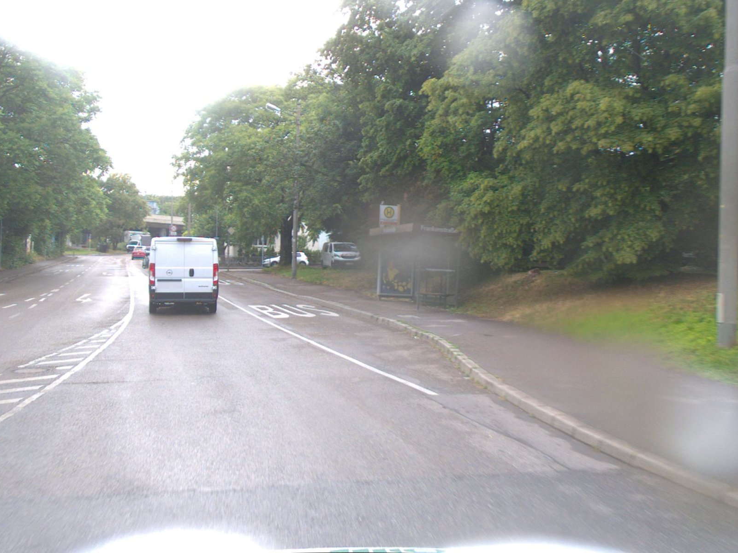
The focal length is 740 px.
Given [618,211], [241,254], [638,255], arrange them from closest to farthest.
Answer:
[618,211], [638,255], [241,254]

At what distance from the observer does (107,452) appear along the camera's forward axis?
6.33m

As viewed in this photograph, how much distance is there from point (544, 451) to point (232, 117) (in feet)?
165

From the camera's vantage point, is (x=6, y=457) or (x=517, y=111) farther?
(x=517, y=111)

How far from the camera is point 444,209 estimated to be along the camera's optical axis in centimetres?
2670

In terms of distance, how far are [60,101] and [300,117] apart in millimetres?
14320

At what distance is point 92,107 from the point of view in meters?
39.2

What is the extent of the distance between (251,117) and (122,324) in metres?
37.4

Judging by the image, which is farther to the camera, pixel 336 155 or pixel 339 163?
pixel 339 163

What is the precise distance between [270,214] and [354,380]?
40056mm

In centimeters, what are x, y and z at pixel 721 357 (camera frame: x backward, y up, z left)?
(-1087, -112, -507)

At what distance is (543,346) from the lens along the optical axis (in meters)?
14.1

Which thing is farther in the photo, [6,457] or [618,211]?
[618,211]

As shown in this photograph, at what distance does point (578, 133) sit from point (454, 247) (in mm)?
9395

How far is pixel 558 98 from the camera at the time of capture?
58.6 ft

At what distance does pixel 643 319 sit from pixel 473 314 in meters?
6.13

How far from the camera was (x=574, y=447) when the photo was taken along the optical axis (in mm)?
6719

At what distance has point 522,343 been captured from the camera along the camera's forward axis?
46.6 ft

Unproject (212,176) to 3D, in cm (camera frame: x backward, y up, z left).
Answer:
(-4945, 638, 1046)

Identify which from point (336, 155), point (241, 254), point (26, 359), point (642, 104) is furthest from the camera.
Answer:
point (241, 254)

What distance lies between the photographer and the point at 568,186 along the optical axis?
1906 cm

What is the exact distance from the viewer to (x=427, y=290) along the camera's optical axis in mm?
25777

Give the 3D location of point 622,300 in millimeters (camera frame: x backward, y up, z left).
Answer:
(-17580, -524, -5932)
